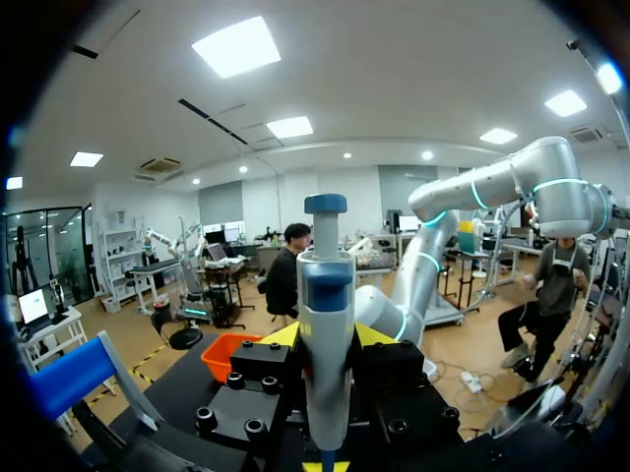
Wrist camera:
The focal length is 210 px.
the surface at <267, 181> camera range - 5.2 metres
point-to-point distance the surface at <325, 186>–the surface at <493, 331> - 4.7 metres
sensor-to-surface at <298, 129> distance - 2.8 metres
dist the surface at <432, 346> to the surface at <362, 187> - 4.3 metres
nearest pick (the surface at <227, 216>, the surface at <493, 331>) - The surface at <493, 331>
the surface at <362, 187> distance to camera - 5.1 metres
